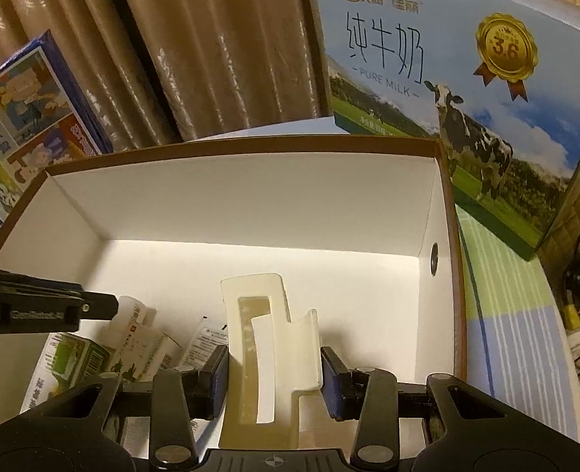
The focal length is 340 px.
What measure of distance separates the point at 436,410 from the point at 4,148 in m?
0.484

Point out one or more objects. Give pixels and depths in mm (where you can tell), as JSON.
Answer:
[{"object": "green-printed carton", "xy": [78, 359], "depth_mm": 230}, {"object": "open white box", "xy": [256, 211], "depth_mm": 267}, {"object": "cream plastic holder", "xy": [270, 350]}, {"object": "milk cartons", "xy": [460, 72], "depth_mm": 215}]

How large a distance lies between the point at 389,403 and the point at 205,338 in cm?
20.5

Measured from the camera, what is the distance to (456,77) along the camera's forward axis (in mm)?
221

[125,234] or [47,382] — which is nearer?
[47,382]

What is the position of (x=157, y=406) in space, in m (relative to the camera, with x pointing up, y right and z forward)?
(-0.040, -0.031, 0.070)

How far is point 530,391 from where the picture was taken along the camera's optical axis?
0.188 m

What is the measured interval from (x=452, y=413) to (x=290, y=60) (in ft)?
4.241

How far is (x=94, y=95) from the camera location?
116.1 cm

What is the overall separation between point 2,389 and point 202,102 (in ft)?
4.274

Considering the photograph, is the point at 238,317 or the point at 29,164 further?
the point at 29,164

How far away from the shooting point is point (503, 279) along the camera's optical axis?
0.248 metres

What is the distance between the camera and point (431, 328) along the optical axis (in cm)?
18.5

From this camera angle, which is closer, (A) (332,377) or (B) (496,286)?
(A) (332,377)

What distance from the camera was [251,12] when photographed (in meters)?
1.062

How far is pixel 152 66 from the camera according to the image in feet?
3.857

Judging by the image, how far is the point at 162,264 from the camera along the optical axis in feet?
1.033

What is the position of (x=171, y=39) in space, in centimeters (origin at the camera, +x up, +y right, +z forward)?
(74.3, -42.3, 108.3)
